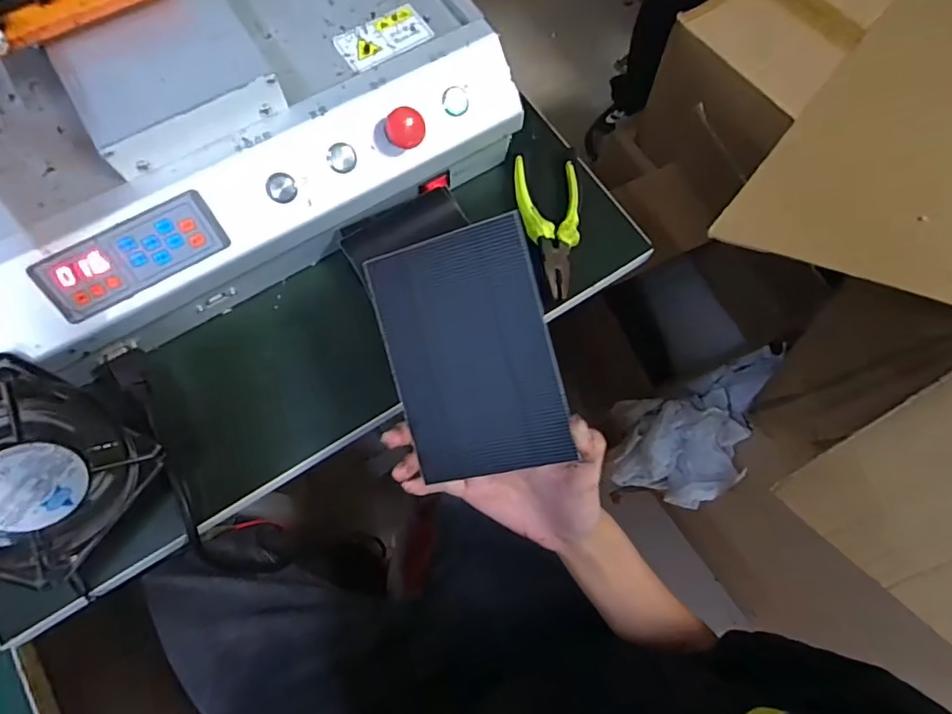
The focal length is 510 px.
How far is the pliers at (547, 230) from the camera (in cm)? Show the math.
Edges: (565, 163), (567, 299)
Real size across the view: about 12.2 cm
Apparent size = sqrt((567 - 565)^2 + (299 - 163)^2) = 136 px
Depth = focal length * real size / apparent size = 510 * 12.2 / 136 = 45.8 cm
